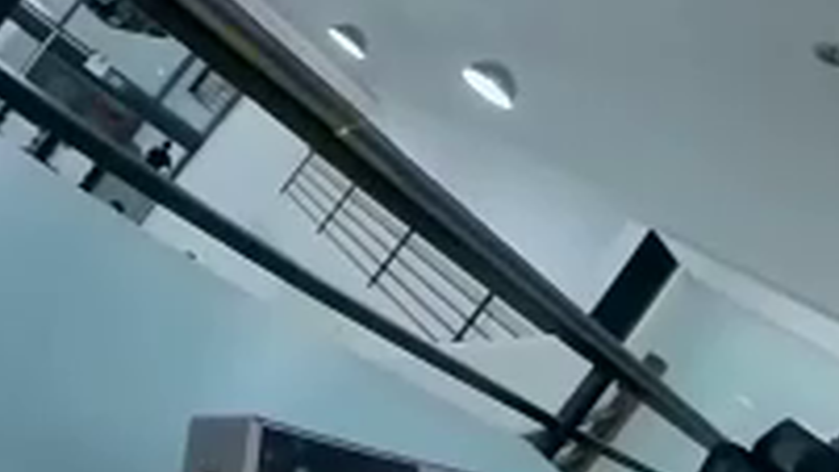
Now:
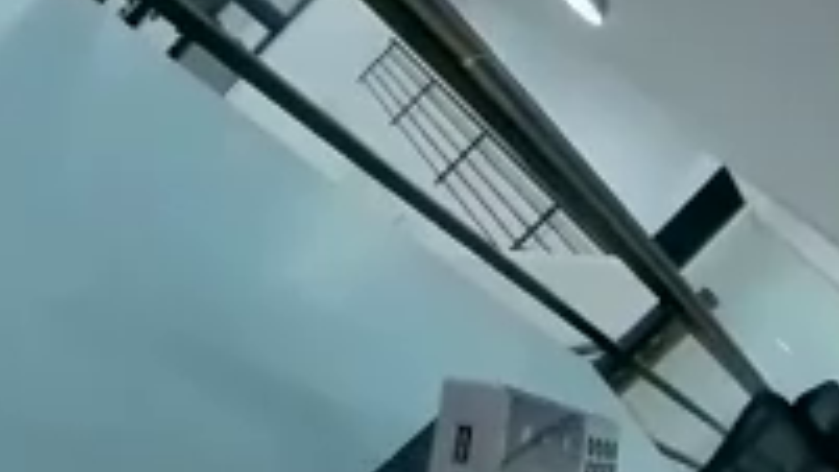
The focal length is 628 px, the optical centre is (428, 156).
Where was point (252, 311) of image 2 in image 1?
[55, 386]
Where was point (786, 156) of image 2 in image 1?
[707, 210]
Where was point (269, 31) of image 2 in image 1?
[186, 151]
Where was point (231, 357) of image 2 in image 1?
[10, 431]
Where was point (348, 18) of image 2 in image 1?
[261, 132]
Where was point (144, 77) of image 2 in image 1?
out of view
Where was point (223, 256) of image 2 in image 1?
[29, 330]
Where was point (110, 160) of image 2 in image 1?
out of view
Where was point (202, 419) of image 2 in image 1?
out of view
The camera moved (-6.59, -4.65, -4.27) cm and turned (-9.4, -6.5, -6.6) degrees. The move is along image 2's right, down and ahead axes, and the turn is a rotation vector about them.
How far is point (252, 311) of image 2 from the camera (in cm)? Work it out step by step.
In image 1: (55, 386)
Lens distortion: too large to triangulate
Depth by eye ≈ 38.2 cm
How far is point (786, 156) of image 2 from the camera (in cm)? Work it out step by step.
In image 1: (707, 210)
Lens distortion: too large to triangulate
Depth by eye ≈ 487.0 cm
